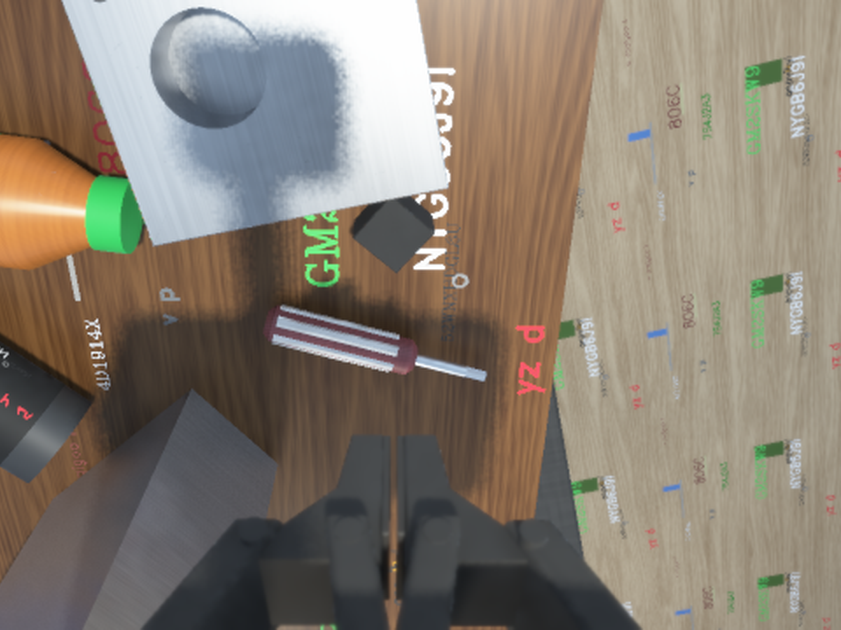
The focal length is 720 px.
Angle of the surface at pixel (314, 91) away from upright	90°
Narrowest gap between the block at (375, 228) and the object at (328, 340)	1.4 inches
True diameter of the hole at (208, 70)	1.5 inches
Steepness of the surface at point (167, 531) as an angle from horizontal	90°
